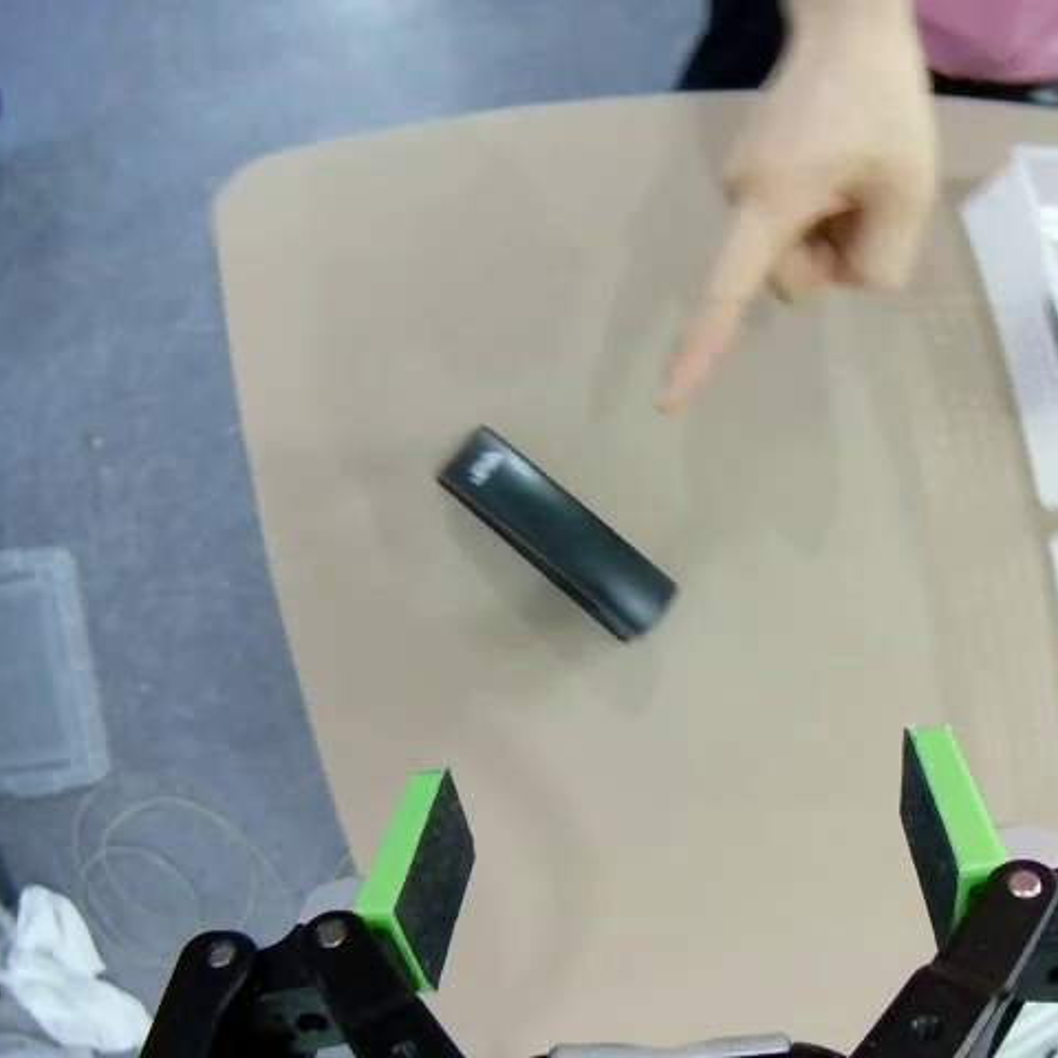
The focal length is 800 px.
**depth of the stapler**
The camera is 0.329 meters from the stapler.

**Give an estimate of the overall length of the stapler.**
It measures roughly 0.114 meters.

